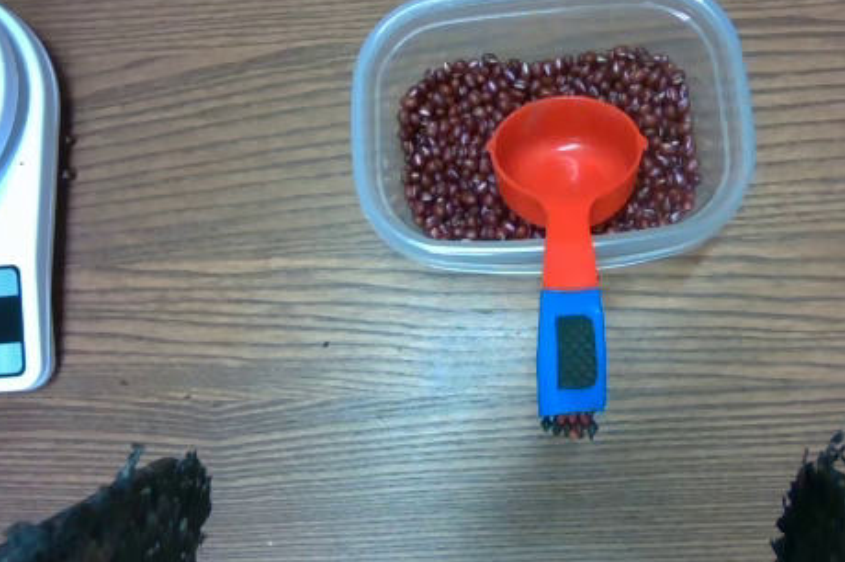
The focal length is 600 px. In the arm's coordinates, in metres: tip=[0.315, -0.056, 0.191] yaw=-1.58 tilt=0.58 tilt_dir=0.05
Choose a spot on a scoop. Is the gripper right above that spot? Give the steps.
Scoop: pixel (566, 146)
Where the gripper would land: (520, 404)
Error right in the picture: about 0.023 m
Error up in the picture: about 0.122 m
Picture right, in the arm's axes = (cos(yaw), sin(yaw)) = (cos(-1.58), sin(-1.58)) = (-0.009, -1.000)
Picture up, in the arm's axes = (-sin(yaw), cos(yaw)) = (1.000, -0.009)
Move = error right * picture right + error up * picture up = 0.023 * (-0.009, -1.000) + 0.122 * (1.000, -0.009) = (0.122, -0.024) m
New position = tip + move = (0.315, -0.056) + (0.122, -0.024) = (0.437, -0.080) m
Distance to move = sqrt(0.122^2 + (-0.024)^2) = 0.124 m
Lined up (within 0.02 m)? 0.124 >= 0.02, so no
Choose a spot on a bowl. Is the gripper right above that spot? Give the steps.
Bowl: pixel (546, 17)
Where the gripper would land: (520, 404)
Error right in the picture: about 0.012 m
Error up in the picture: about 0.166 m
Picture right, in the arm's axes = (cos(yaw), sin(yaw)) = (cos(-1.58), sin(-1.58)) = (-0.009, -1.000)
Picture up, in the arm's axes = (-sin(yaw), cos(yaw)) = (1.000, -0.009)
Move = error right * picture right + error up * picture up = 0.012 * (-0.009, -1.000) + 0.166 * (1.000, -0.009) = (0.166, -0.013) m
New position = tip + move = (0.315, -0.056) + (0.166, -0.013) = (0.481, -0.069) m
Distance to move = sqrt(0.166^2 + (-0.013)^2) = 0.167 m
Lined up (within 0.02 m)? 0.167 >= 0.02, so no
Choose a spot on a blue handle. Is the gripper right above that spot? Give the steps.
Blue handle: pixel (570, 355)
Where the gripper would land: (520, 404)
Error right in the picture: about 0.018 m
Error up in the picture: about 0.023 m
Picture right, in the arm's axes = (cos(yaw), sin(yaw)) = (cos(-1.58), sin(-1.58)) = (-0.009, -1.000)
Picture up, in the arm's axes = (-sin(yaw), cos(yaw)) = (1.000, -0.009)
Move = error right * picture right + error up * picture up = 0.018 * (-0.009, -1.000) + 0.023 * (1.000, -0.009) = (0.023, -0.018) m
New position = tip + move = (0.315, -0.056) + (0.023, -0.018) = (0.338, -0.074) m
Distance to move = sqrt(0.023^2 + (-0.018)^2) = 0.029 m
Lined up (within 0.02 m)? 0.029 >= 0.02, so no
